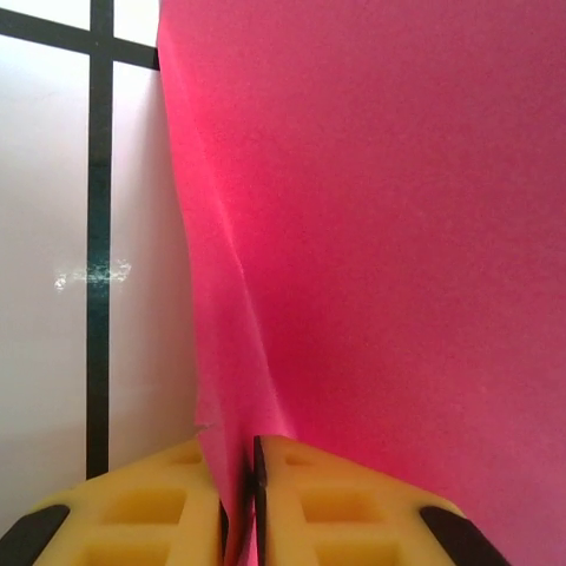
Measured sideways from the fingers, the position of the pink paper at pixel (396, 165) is 2.8 centimetres right.
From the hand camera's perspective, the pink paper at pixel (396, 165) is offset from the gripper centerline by 5.4 centimetres up.
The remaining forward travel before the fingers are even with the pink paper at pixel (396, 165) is 1.9 centimetres.
